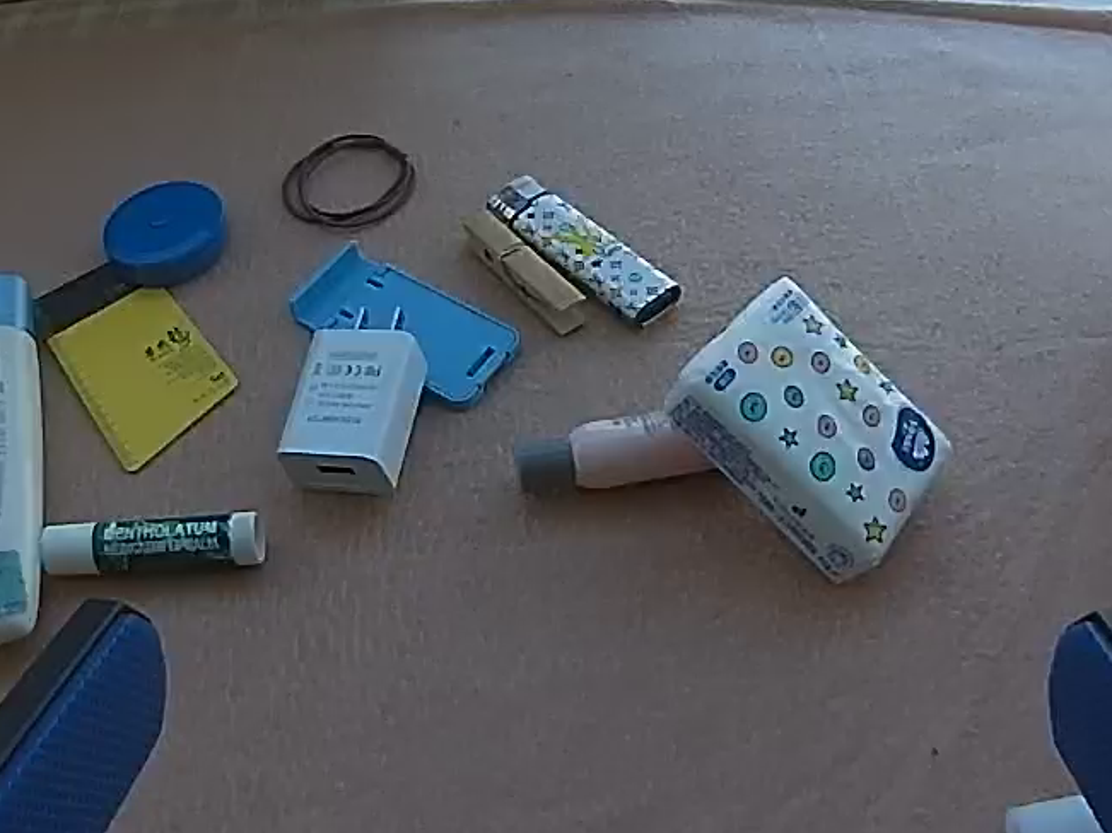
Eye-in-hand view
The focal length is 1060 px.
In a right-to-left scan of the image, is the blue holder at (354, 289) met after or before the midpoint? Return JSON.
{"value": "after"}

If the blue holder at (354, 289) were dragged vertically to the bottom of the photo, would the bottom-left quarter contain it? Return JSON.
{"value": "yes"}

